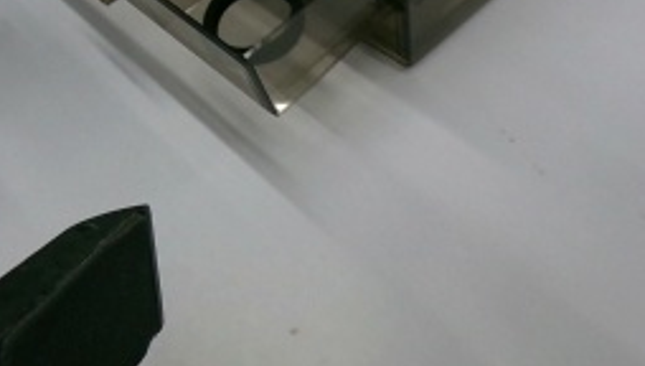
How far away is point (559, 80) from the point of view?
24.4 cm

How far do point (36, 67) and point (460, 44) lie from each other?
22.4cm

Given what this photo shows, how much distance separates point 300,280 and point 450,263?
0.057m

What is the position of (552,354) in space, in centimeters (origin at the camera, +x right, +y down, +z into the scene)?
(7.8, 5.8, 18.0)

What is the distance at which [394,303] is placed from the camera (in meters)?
0.200

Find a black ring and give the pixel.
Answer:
(262, 16)

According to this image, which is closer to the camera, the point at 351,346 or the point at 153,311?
the point at 153,311

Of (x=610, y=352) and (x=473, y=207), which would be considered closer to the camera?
(x=610, y=352)

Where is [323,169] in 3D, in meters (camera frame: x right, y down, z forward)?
(0.001, -0.006, 0.239)

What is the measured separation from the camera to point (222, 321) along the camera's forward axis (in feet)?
0.686

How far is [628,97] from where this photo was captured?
0.232 metres

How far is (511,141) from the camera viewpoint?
0.230m

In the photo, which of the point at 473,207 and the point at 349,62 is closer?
the point at 473,207

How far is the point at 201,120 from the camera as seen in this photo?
26.7cm

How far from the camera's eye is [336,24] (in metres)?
0.216

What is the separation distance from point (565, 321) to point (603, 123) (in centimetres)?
9.2

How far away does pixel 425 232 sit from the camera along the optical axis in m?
0.214

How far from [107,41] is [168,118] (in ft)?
0.244
